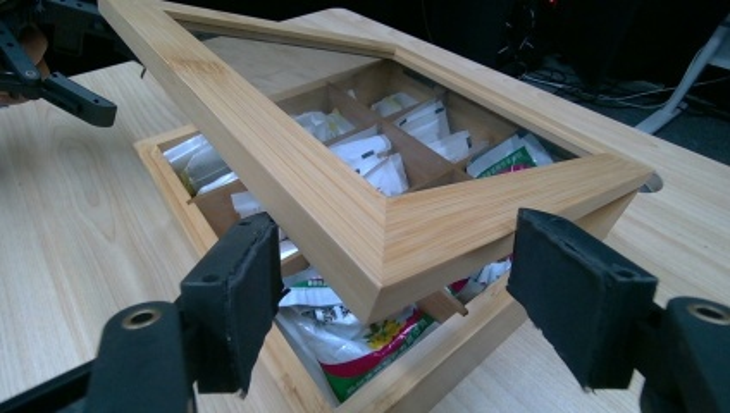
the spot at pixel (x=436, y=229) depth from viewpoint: 94 millimeters.
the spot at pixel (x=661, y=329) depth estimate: 60 millimeters.
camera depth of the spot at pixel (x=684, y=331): 55 millimeters.
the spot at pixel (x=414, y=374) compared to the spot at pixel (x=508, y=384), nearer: The spot at pixel (x=414, y=374).
